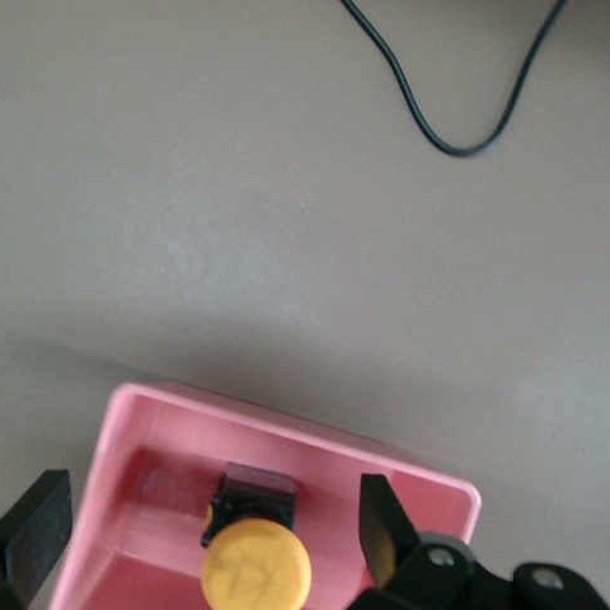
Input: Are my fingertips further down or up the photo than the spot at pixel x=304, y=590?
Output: The fingertips are further up in the photo.
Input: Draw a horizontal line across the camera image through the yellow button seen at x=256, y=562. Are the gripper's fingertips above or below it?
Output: The gripper's fingertips appear above the yellow button seen at x=256, y=562 in the camera image.
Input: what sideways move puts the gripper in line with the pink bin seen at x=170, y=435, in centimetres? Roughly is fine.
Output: 3cm to the left, more or less.
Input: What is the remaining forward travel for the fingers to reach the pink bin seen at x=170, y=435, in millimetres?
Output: Still 85mm.
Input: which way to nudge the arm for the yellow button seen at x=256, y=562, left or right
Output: Right, I think.
